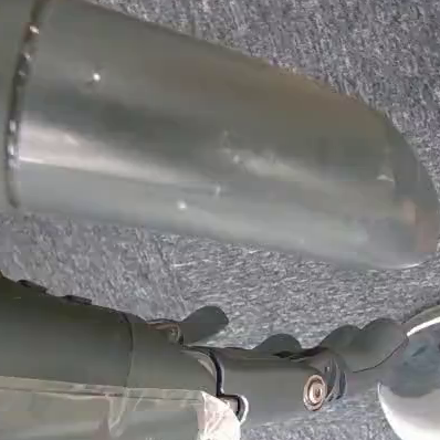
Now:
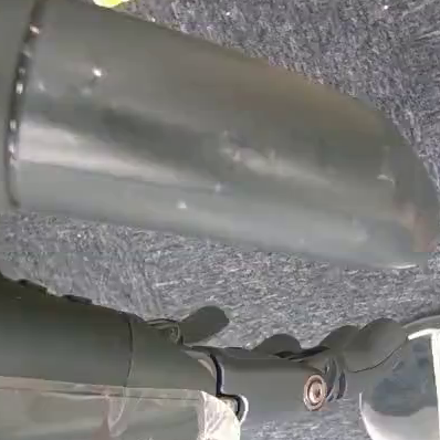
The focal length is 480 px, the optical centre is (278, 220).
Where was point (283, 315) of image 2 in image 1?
[302, 298]
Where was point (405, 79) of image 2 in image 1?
[434, 57]
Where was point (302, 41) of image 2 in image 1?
[328, 17]
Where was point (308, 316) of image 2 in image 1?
[327, 300]
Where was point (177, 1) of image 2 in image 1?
out of view
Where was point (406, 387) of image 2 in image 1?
[426, 371]
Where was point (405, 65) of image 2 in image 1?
[435, 43]
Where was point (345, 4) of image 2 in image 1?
out of view
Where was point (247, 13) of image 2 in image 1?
out of view
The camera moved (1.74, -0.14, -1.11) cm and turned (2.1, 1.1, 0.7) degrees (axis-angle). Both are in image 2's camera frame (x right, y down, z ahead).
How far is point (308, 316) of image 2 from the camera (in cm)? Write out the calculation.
Match in image 1: (327, 300)
Lens distortion: small
Without the rotation = (327, 300) rotated by (-2.1, -1.1, -0.7) degrees = (319, 317)
Shift in x = 319 - 308 = 11 px
Pixels from centre = 319 - 278 = 41 px
Depth = (focal length * move right - pixels from centre * move ahead) / shift = (480 * 1.74 - 41 * (-1.11)) / 11 = (835.2 - (-45.51)) / 11 = 880.71 / 11 = 80.1 cm
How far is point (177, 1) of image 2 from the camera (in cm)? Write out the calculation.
Match in image 1: out of view, so can't triangulate
Depth ≈ 66.0 cm
